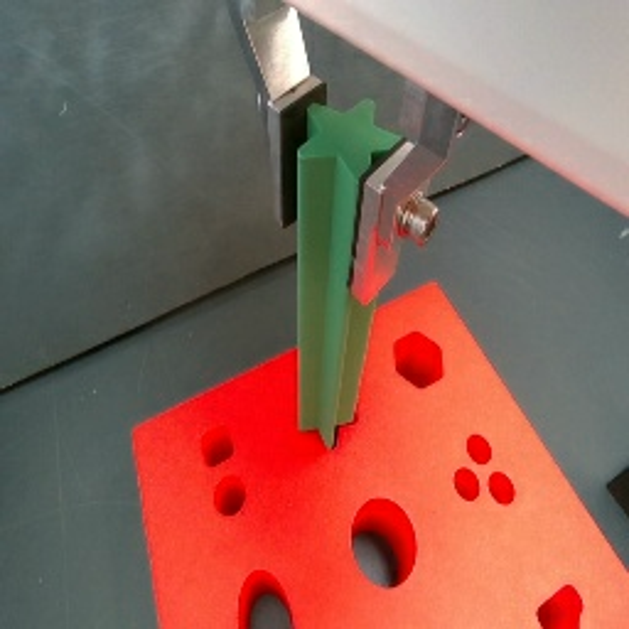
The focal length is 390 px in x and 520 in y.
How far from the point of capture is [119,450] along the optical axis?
0.28 meters

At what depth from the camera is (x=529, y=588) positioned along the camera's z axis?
0.654ft

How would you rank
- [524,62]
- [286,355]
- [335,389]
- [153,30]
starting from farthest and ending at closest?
1. [153,30]
2. [286,355]
3. [335,389]
4. [524,62]

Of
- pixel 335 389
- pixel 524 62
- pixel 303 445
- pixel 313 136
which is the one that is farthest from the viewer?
pixel 303 445

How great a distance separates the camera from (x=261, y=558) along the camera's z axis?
205 mm

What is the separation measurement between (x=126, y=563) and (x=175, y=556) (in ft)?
0.23

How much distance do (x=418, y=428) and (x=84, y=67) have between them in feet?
1.03

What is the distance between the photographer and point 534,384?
12.37 inches

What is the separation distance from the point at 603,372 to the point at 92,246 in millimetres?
430

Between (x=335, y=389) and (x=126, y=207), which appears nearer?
(x=335, y=389)

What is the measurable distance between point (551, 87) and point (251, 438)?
0.21 m

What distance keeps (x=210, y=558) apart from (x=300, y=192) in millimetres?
157

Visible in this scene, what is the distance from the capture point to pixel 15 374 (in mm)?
301

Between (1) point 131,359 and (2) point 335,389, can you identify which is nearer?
(2) point 335,389

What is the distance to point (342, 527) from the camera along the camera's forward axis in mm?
213

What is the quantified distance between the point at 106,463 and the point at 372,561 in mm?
195

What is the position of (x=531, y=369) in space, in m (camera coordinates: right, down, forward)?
(0.189, 0.033, 0.321)

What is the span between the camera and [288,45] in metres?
0.13

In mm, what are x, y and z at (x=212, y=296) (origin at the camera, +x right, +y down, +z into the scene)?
(-87, -15, 355)

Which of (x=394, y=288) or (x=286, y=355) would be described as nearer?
(x=286, y=355)

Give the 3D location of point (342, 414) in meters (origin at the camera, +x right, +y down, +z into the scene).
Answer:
(0.020, 0.042, 0.220)

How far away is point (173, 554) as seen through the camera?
0.20 metres

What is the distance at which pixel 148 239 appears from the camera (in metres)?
0.32
